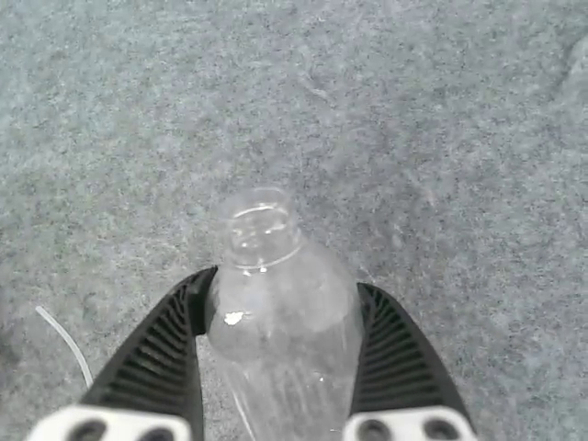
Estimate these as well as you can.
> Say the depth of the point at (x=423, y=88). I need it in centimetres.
Approximately 28.6 centimetres.
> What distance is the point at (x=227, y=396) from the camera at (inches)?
Around 8.6 inches.
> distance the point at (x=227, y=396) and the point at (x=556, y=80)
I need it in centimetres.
That's roughly 28.9 centimetres.
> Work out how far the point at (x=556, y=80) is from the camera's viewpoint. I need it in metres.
Close to 0.280 metres.
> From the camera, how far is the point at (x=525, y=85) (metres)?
It's roughly 0.281 metres from the lens.
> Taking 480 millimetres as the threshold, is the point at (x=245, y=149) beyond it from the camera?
No
